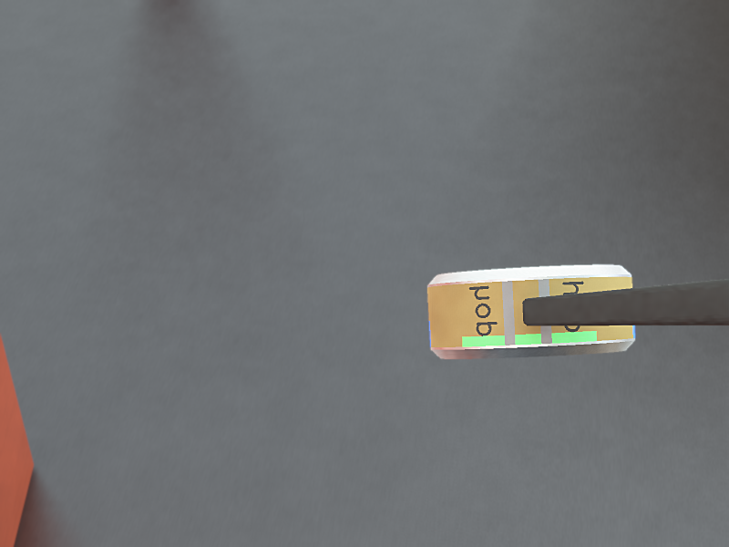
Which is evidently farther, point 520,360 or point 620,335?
point 520,360

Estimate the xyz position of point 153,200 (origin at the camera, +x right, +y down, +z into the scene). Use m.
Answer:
(-0.358, -0.125, 2.226)

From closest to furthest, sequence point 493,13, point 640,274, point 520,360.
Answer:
point 520,360
point 640,274
point 493,13

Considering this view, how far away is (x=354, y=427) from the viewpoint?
71.43 inches

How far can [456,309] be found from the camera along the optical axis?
1.719 feet

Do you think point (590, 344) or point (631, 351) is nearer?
point (590, 344)

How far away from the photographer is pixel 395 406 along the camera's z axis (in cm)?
184.5

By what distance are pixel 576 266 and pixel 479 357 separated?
5.2 cm

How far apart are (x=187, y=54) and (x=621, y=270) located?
85.03 inches

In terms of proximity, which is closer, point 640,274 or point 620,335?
point 620,335

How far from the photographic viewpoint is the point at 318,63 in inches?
101.01

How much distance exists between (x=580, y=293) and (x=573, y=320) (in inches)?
0.99

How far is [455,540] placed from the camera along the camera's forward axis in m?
1.661

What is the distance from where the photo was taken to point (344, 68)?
2549 millimetres

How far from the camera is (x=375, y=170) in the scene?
228.6cm

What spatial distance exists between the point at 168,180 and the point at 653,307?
1.860 metres

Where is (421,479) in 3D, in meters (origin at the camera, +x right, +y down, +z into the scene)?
(0.076, 0.274, 1.739)

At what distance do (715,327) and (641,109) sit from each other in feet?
1.970

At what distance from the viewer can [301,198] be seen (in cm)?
222.5

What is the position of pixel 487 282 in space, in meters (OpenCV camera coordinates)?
(0.048, 0.003, 0.514)

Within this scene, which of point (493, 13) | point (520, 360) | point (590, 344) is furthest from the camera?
point (493, 13)

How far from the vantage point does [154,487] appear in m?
1.735

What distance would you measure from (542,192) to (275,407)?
0.660 m
